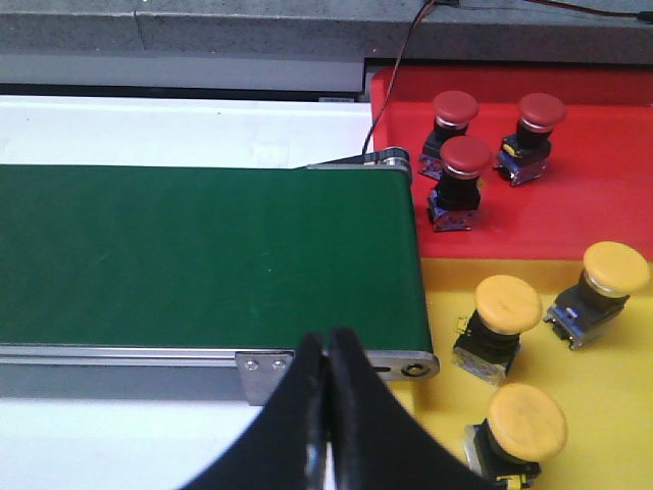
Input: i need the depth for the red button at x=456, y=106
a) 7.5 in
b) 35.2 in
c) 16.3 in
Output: c) 16.3 in
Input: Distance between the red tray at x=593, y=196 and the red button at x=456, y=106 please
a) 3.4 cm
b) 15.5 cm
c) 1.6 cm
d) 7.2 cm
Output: b) 15.5 cm
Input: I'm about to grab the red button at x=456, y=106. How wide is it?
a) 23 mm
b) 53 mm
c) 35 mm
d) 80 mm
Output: c) 35 mm
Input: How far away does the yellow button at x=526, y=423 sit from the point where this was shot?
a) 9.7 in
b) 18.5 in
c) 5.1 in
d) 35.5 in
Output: a) 9.7 in
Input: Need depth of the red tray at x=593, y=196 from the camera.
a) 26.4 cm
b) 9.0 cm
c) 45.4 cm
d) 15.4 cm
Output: c) 45.4 cm
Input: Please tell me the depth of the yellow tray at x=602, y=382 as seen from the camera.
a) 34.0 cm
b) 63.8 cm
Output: a) 34.0 cm
